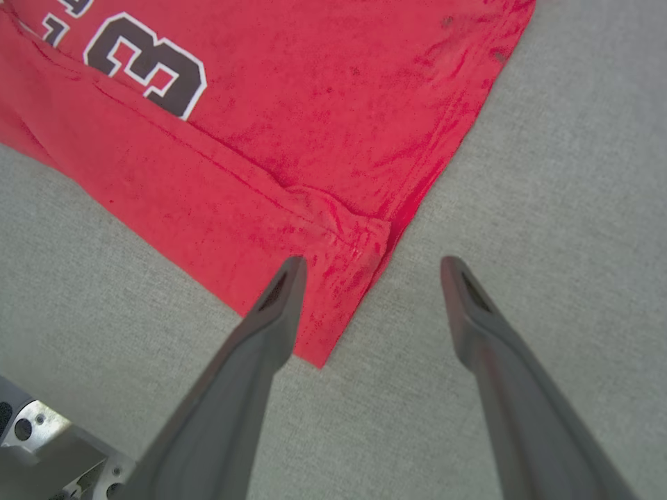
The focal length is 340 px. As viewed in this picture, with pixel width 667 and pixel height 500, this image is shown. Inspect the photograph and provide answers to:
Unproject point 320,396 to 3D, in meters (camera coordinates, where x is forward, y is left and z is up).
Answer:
(0.196, 0.007, -0.083)

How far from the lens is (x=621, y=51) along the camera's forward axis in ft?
0.632

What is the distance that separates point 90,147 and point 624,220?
31.4 centimetres

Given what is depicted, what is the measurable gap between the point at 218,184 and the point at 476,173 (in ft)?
0.483

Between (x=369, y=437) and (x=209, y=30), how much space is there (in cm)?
25.9

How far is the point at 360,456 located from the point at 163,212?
17.9 centimetres

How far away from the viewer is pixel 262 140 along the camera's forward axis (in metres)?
0.199

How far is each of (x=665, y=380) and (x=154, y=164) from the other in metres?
0.321

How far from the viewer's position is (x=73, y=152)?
20.5cm

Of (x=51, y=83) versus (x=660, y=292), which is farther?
(x=51, y=83)

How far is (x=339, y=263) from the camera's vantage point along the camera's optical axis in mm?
190

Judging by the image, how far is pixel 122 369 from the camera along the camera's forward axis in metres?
0.214

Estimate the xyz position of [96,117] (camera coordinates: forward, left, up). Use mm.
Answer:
(205, 136, 77)

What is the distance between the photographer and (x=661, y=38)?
0.193m

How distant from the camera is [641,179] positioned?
18.3 cm

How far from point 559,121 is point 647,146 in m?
0.059

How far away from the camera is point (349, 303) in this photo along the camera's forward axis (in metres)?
0.189

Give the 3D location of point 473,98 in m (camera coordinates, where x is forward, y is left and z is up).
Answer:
(0.189, -0.081, 0.089)

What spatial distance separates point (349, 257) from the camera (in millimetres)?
189
